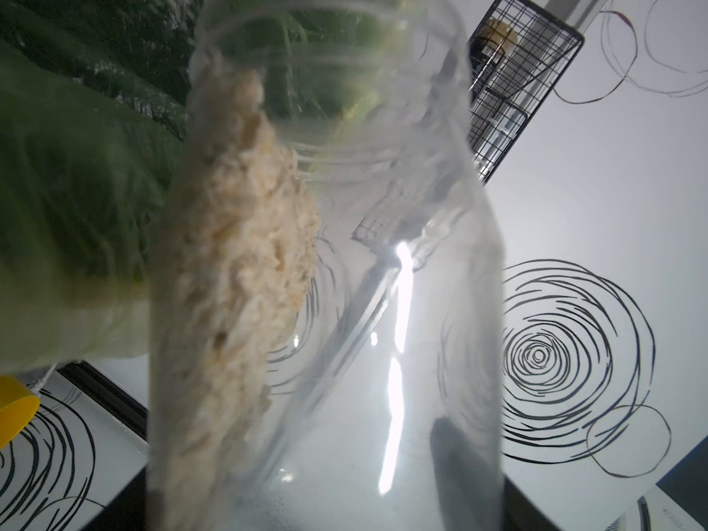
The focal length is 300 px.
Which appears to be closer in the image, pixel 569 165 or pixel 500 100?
pixel 500 100

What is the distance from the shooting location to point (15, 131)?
62 millimetres

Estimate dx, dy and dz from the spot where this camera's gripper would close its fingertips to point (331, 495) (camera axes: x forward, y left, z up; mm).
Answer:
(-3, -4, -16)

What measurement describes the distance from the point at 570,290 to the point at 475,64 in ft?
1.23

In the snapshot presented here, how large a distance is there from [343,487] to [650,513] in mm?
766

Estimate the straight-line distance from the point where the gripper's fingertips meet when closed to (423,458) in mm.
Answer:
40

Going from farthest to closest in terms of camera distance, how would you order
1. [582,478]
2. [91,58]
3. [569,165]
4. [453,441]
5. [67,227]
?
[582,478] > [569,165] > [91,58] > [453,441] > [67,227]

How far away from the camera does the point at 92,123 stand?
8.4cm

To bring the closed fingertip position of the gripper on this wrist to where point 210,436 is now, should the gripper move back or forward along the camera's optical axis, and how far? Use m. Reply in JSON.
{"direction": "back", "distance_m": 0.030}

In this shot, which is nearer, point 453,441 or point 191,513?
point 191,513

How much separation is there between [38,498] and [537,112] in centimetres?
90.4

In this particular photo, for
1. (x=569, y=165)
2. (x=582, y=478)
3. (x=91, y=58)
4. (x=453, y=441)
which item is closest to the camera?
(x=453, y=441)

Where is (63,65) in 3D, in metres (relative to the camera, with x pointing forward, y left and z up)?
(0.105, 0.117, 0.075)

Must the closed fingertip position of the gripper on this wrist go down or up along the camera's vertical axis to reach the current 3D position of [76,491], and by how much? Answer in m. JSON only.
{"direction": "down", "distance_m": 0.277}

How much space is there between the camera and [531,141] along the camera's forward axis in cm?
48.6

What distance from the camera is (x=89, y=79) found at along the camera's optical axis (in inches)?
4.34

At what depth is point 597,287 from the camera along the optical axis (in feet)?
1.68

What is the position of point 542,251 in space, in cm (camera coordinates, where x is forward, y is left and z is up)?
(50.8, -29.2, 2.0)

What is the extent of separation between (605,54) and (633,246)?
10.43 inches

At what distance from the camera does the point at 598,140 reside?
1.590 ft

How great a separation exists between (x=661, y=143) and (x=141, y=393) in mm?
961

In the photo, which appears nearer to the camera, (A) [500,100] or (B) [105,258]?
(B) [105,258]

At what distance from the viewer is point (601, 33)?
1.536 ft

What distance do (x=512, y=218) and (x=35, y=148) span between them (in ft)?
1.79

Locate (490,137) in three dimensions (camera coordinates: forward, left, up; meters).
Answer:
(0.449, -0.190, 0.169)

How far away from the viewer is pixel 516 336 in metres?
0.53

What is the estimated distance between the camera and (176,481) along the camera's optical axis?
0.06 metres
